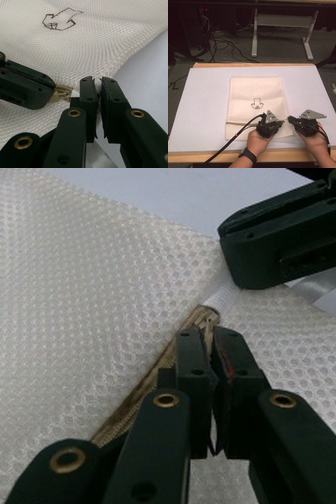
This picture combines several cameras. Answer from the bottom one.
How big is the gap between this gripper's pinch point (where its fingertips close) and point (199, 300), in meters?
0.022

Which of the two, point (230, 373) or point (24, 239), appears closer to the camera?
point (230, 373)

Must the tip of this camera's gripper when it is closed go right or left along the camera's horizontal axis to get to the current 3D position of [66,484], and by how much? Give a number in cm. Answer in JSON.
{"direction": "left", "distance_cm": 2.9}

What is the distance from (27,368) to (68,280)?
0.160 ft

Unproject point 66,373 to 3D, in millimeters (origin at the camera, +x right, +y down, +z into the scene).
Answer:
(-38, 14, 116)

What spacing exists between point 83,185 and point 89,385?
19.1 cm

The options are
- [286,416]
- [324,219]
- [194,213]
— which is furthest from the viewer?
[194,213]

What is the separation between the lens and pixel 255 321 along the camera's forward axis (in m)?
0.117

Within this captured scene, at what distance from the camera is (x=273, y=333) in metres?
0.113

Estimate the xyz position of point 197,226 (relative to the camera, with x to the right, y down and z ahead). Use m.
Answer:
(0.023, -0.083, 0.229)

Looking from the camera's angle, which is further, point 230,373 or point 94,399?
point 94,399

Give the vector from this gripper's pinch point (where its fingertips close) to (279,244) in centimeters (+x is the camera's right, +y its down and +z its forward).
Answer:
(2.9, -4.2, 0.1)

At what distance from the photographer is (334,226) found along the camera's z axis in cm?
10.3

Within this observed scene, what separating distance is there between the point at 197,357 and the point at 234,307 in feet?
0.157

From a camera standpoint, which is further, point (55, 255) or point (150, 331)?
point (55, 255)

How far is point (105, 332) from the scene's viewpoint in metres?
0.120

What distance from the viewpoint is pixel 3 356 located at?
0.125 meters

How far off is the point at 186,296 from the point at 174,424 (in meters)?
0.068

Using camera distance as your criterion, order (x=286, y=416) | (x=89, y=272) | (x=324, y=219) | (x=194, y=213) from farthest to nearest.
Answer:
(x=194, y=213)
(x=89, y=272)
(x=324, y=219)
(x=286, y=416)

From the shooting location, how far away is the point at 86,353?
118 mm

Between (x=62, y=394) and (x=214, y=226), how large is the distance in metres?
0.178

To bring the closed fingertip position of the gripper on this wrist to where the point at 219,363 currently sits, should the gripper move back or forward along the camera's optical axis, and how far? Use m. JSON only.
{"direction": "back", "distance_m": 0.029}

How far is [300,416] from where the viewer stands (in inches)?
2.36

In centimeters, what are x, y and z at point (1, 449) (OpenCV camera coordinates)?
(-5.4, 3.7, 10.0)

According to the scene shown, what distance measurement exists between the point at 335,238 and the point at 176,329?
6.4 cm

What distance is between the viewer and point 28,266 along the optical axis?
0.176m

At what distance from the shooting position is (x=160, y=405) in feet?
0.214
